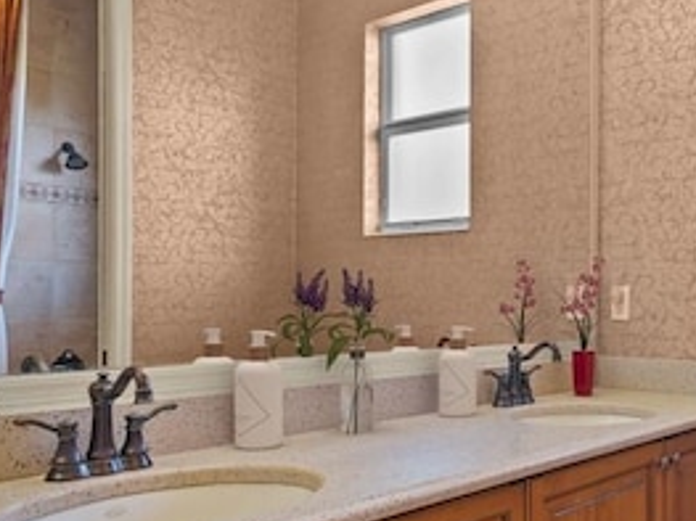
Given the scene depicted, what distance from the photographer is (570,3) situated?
247 cm

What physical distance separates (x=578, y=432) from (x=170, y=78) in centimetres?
110

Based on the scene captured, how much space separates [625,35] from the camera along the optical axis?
7.90 feet

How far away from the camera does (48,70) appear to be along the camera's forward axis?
145 cm

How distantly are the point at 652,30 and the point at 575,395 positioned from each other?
1.18m

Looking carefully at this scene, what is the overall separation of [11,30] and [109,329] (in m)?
0.50

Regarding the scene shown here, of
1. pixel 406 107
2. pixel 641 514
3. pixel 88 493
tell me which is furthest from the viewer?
pixel 406 107

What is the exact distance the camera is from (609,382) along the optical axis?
2421 mm

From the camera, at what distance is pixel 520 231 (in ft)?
7.75

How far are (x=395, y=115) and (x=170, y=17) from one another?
0.58 metres

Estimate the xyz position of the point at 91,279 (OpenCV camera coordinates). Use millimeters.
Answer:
(-414, 38, 1462)

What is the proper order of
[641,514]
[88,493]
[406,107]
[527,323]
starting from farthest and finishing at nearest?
[527,323] → [406,107] → [641,514] → [88,493]

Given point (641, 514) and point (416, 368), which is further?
point (416, 368)

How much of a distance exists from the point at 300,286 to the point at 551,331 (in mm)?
1028

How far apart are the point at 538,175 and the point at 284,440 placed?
122 cm

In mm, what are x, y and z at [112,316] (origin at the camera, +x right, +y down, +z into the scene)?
(-392, 104, 1498)

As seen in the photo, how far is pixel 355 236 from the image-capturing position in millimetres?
1803

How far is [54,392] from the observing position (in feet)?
4.76

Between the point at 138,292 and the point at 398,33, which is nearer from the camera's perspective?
the point at 138,292

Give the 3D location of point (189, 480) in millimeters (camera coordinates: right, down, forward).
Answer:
(-266, 393, 1454)

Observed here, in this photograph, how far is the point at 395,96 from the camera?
196 centimetres

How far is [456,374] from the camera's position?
2004mm

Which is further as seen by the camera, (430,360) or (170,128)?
(430,360)
